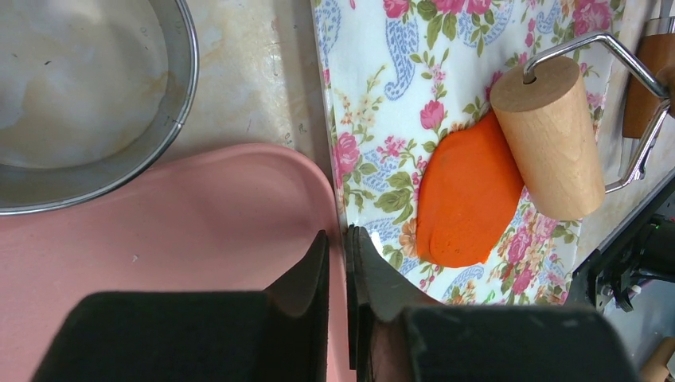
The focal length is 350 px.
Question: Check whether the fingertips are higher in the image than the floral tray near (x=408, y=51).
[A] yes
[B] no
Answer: [B] no

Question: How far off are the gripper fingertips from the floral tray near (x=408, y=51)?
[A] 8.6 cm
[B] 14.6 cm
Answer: [A] 8.6 cm

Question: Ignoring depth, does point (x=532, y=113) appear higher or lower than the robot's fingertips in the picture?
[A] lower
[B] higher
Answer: [B] higher

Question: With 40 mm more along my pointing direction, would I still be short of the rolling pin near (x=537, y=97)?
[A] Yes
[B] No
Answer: [A] Yes

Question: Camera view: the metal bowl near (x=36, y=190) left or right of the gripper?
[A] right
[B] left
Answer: [B] left

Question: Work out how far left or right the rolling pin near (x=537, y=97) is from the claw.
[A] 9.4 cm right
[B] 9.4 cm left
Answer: [A] 9.4 cm right

